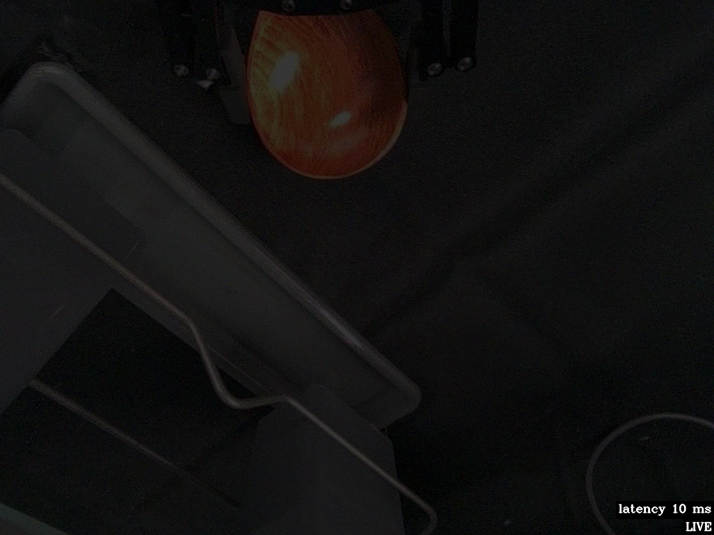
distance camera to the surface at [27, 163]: 0.15 m
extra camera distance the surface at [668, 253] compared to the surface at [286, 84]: 0.08 m
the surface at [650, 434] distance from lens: 0.30 m
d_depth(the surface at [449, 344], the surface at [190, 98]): 0.06 m
